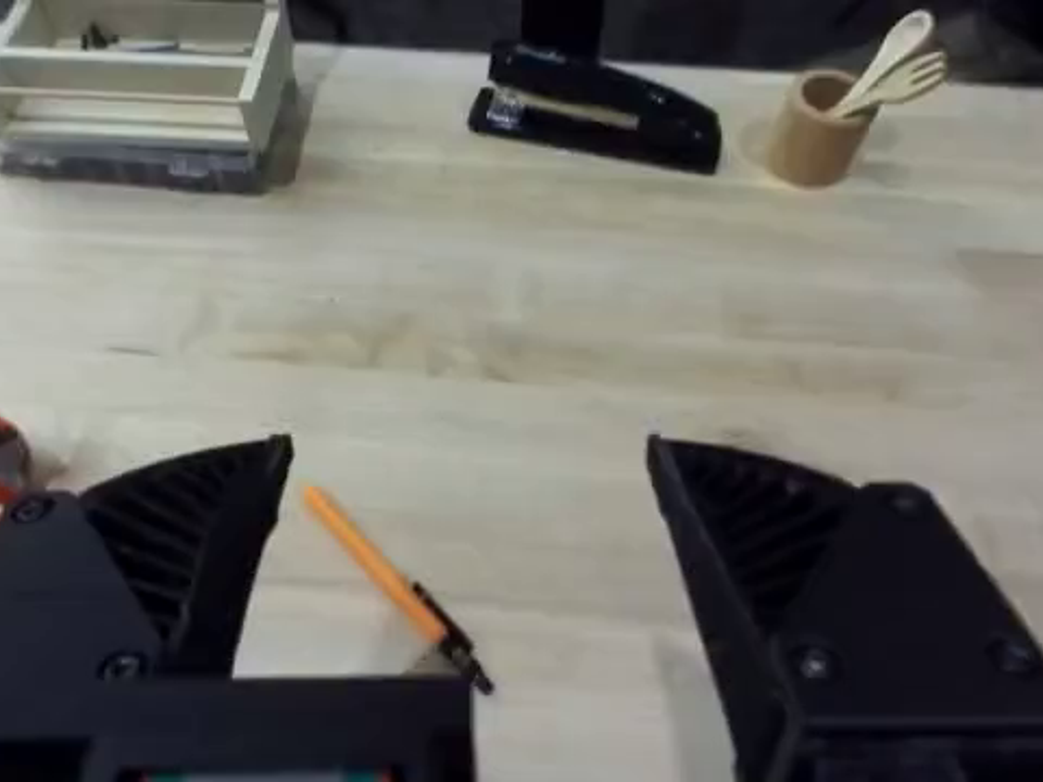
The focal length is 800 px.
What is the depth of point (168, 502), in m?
0.151
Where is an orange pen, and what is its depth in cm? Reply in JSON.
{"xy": [435, 626], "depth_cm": 38.9}
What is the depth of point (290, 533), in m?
0.425
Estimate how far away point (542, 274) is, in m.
0.521
